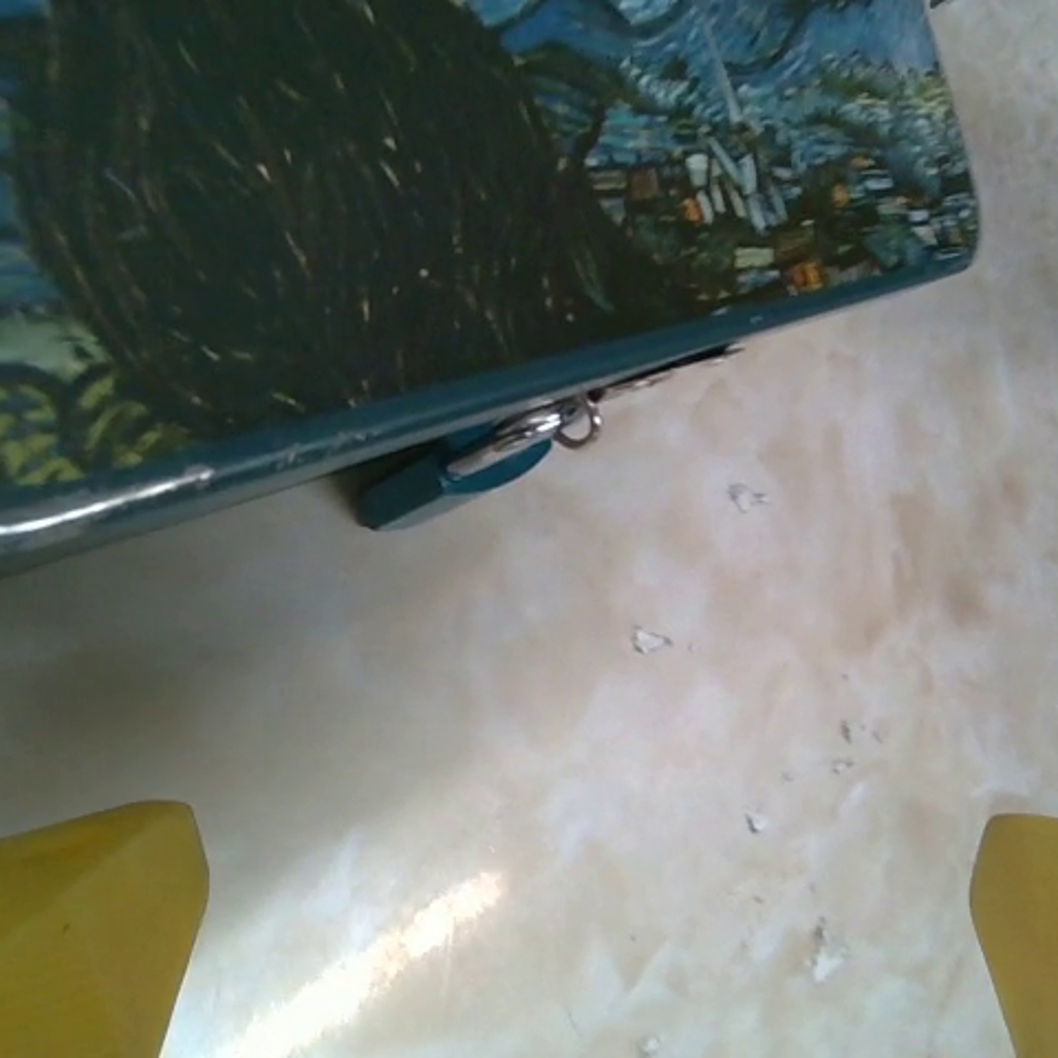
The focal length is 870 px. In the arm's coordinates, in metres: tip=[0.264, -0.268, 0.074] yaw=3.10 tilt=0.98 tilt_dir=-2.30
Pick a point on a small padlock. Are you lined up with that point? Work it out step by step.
Small padlock: pixel (470, 468)
Spot straight below the gripper: (328, 820)
Offset right in the image ≈ 0.002 m
Offset up in the image ≈ 0.051 m
Image right, in the arm's axes = (cos(yaw), sin(yaw)) = (cos(3.10), sin(3.10)) = (-0.999, 0.042)
Image up, in the arm's axes = (-sin(yaw), cos(yaw)) = (-0.042, -0.999)
Move = offset right × image right + offset up × image up = 0.002 × (-0.999, 0.042) + 0.051 × (-0.042, -0.999) = (-0.004, -0.051) m
New position = tip + move = (0.264, -0.268) + (-0.004, -0.051) = (0.260, -0.319) m
Length of the move = √((-0.004)² + (-0.051)²) = 0.051 m
Lined up (within 0.02 m)? 0.051 ≥ 0.02, so no
